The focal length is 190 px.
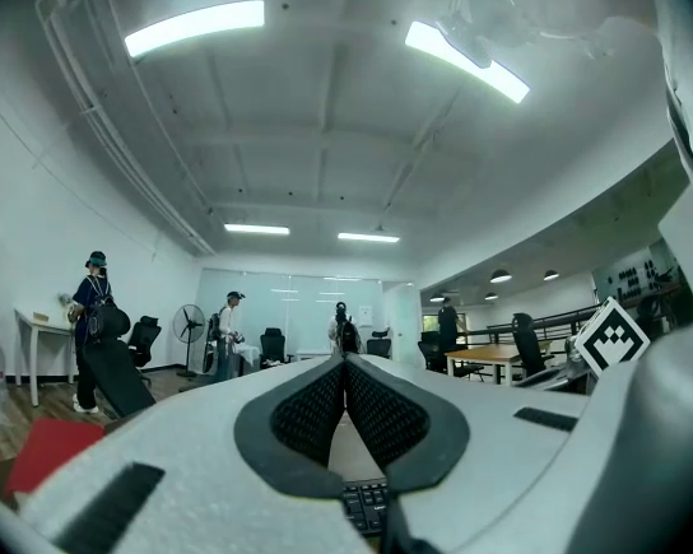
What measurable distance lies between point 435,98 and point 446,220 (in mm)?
2914

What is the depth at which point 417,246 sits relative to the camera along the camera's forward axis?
561.6cm

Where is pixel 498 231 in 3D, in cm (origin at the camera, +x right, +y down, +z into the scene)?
(279.3, -78.4, 296.8)

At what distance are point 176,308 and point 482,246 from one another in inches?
263.35

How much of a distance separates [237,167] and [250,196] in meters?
0.857

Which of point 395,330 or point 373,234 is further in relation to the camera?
point 395,330

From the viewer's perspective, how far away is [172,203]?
9.422ft

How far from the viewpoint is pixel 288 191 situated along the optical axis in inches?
154.10

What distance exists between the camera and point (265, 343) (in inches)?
152.38

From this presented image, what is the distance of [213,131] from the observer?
223.5 cm

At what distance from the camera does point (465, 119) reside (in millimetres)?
2206

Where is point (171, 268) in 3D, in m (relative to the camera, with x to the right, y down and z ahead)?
(-3.859, -0.123, 3.325)

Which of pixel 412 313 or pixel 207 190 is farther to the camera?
pixel 412 313

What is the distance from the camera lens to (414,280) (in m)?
5.363

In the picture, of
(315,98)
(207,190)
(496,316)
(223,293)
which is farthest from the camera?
(496,316)

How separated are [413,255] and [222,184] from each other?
5401 millimetres

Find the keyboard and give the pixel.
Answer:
[366, 506]

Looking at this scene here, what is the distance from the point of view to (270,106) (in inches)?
81.67
